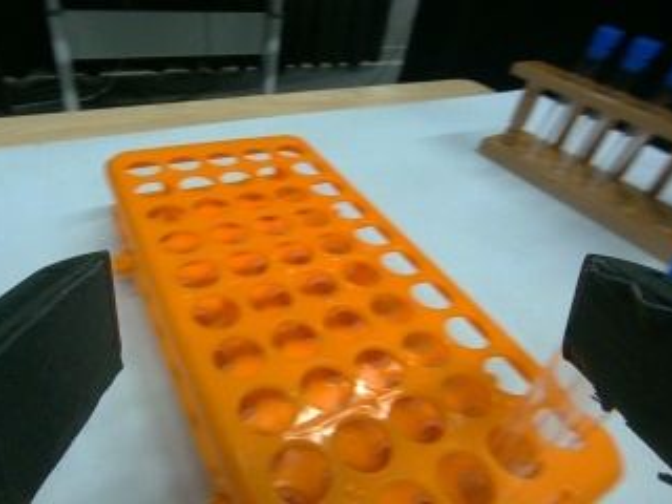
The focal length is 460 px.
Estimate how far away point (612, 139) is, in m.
0.51
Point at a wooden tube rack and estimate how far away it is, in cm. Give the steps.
Location: (660, 225)
Opposite edges: (604, 224), (652, 105)
Apparent size = sqrt((652 - 604)**2 + (224 - 105)**2) = 128 px
True size ~ 9.1 cm
Depth = focal length * true size / apparent size = 460 * 9.1 / 128 = 32.7 cm
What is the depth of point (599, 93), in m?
0.35
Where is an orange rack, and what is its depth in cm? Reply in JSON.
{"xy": [343, 362], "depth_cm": 16.4}
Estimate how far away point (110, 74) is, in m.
1.99
